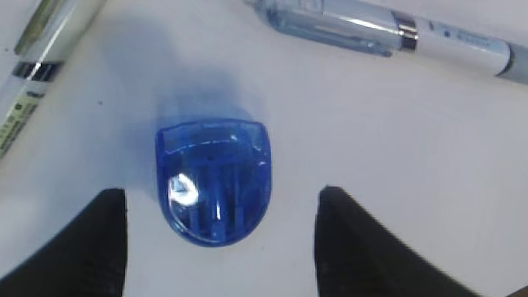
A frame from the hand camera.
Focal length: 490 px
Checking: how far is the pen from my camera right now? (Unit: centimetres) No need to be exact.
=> roughly 14 centimetres
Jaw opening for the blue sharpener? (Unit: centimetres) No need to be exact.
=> roughly 4 centimetres
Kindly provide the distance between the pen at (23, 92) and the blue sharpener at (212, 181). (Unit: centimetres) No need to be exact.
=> roughly 6 centimetres
